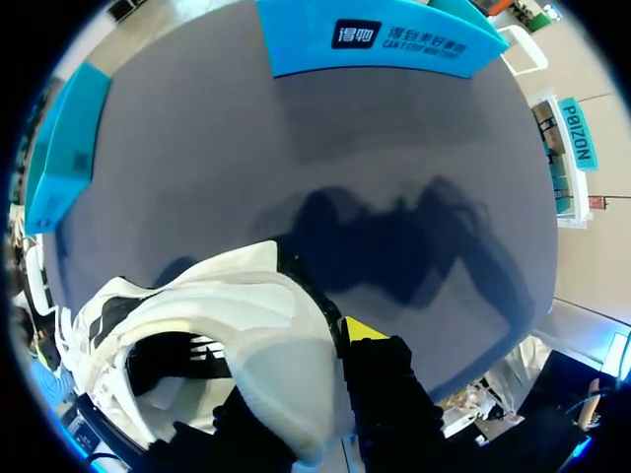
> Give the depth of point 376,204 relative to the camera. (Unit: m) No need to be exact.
About 0.25 meters from the camera.
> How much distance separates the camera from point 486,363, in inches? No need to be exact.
12 inches from the camera.
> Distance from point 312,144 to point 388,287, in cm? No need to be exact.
Best guess: 20 centimeters.
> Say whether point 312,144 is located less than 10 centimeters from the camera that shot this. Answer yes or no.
No
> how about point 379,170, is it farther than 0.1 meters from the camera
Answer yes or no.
Yes
